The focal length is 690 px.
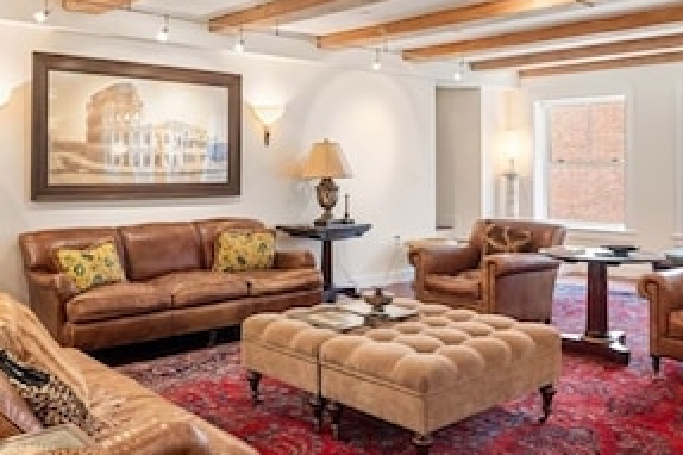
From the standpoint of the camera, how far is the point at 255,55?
20.8 ft

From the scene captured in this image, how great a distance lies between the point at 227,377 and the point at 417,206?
4146 mm

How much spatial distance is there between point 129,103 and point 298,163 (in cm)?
189

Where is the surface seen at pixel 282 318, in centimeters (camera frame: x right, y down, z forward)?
(-34, 49, 393)

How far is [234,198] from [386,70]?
2431 millimetres

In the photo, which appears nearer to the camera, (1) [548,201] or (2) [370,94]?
(2) [370,94]

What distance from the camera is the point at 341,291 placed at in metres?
6.87

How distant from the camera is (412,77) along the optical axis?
7.84 m

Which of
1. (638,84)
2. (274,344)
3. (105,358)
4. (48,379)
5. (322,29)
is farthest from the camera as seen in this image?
(638,84)

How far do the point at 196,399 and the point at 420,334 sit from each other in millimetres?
1345

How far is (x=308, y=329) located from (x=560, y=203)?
20.0 feet

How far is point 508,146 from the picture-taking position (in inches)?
347

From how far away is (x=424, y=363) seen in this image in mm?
3091

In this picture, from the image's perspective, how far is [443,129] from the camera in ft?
29.5

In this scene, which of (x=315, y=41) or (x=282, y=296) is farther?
(x=315, y=41)

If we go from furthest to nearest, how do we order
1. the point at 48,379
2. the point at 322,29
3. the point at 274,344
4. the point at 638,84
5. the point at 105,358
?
the point at 638,84 → the point at 322,29 → the point at 105,358 → the point at 274,344 → the point at 48,379

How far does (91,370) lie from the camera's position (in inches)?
118

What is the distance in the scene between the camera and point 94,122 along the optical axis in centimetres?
523

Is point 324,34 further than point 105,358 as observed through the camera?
Yes

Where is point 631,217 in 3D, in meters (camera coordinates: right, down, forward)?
(3.29, -0.14, 8.13)

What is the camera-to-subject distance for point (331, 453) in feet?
10.7

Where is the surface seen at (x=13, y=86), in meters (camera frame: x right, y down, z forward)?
(-2.40, -1.03, 4.85)

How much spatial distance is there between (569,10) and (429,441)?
4.07m
